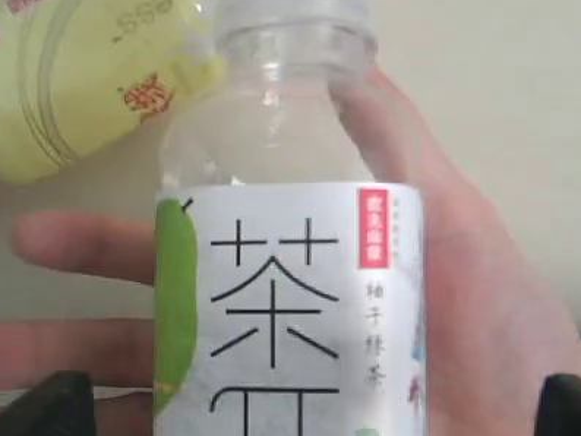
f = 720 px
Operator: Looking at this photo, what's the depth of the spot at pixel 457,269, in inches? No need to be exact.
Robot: Roughly 7 in
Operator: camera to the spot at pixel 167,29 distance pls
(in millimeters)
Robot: Roughly 242 mm
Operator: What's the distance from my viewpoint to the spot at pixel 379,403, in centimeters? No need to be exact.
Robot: Roughly 13 cm
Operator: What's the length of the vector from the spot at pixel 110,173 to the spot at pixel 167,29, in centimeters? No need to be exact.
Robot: Roughly 7 cm
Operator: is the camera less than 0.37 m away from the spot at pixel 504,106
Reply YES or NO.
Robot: YES
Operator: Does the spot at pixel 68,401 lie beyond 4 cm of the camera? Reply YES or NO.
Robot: YES
